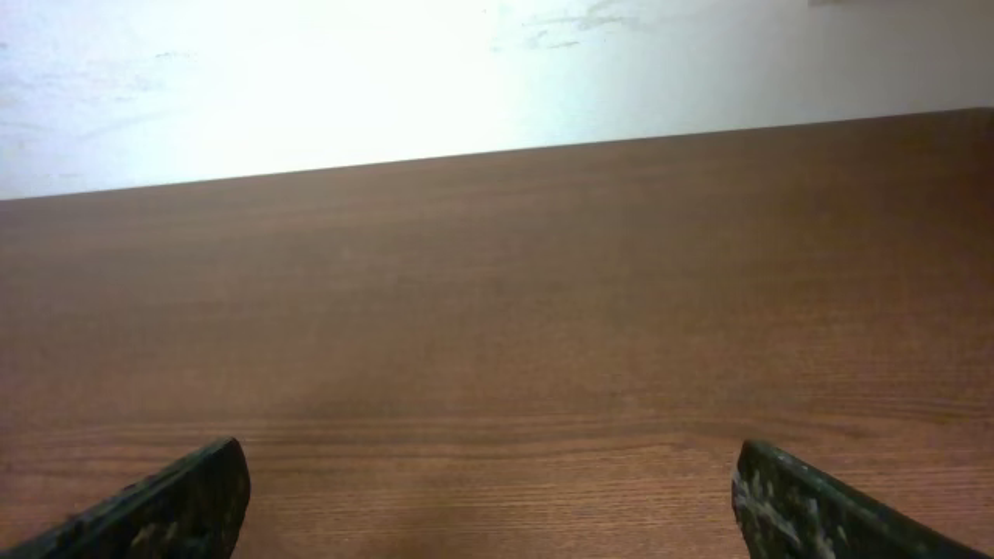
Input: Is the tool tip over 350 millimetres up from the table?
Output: No.
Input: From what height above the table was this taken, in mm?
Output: It's 246 millimetres up.
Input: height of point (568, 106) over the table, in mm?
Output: Its height is 45 millimetres.
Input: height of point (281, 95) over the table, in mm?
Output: Its height is 92 millimetres.
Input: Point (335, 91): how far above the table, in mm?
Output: It's 90 millimetres up.
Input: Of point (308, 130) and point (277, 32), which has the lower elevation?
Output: Point (308, 130) is lower.
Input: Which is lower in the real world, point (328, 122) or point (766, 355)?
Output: It's point (766, 355).
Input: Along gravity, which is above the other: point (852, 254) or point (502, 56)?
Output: It's point (502, 56).
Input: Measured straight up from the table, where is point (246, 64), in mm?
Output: It's 130 millimetres up.
